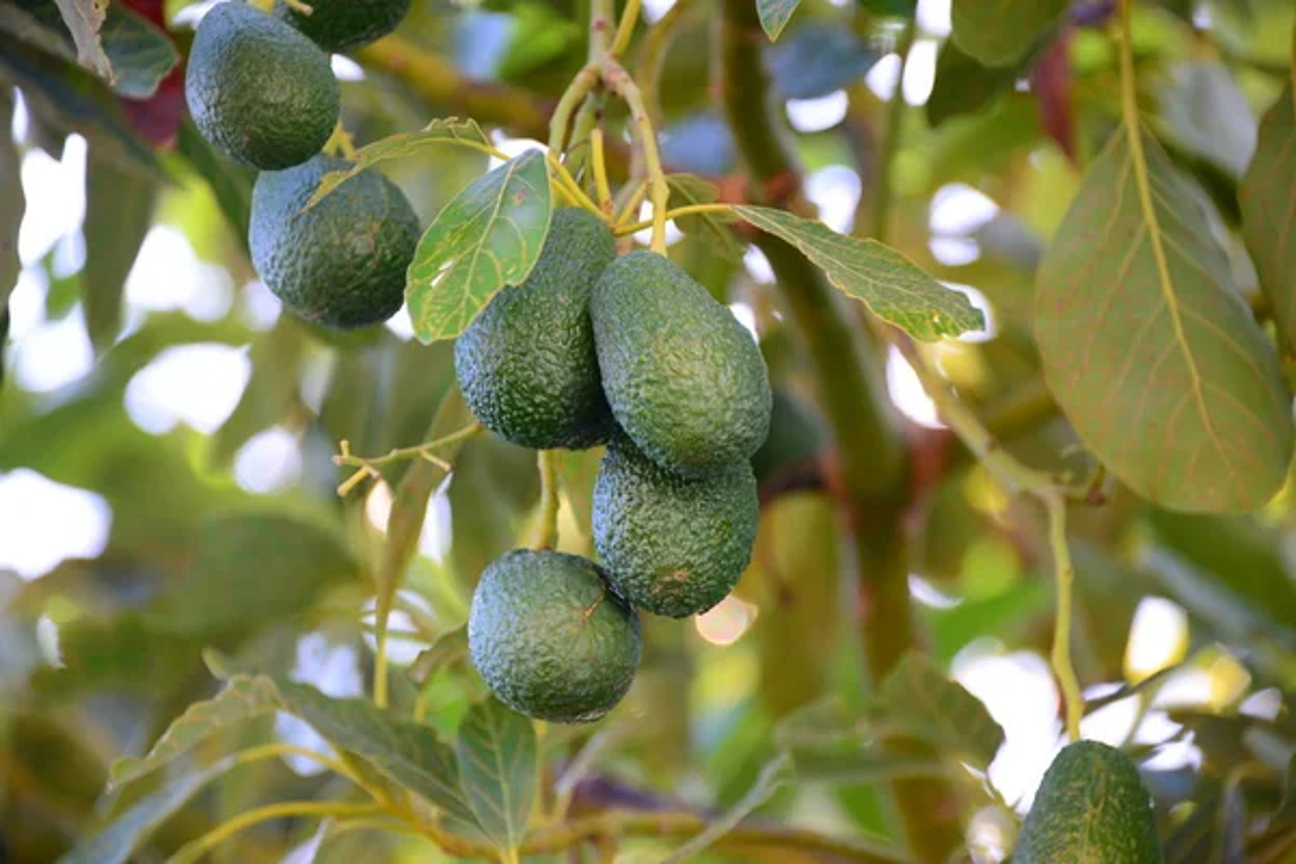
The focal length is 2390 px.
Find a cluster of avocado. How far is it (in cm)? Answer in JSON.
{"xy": [649, 469], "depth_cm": 91.6}
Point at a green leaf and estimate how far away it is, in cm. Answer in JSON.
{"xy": [873, 277], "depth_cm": 92.7}
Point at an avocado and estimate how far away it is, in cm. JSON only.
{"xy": [543, 346], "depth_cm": 89.8}
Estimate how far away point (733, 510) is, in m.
0.922
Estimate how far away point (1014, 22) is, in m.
1.162
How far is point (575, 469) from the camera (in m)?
1.107
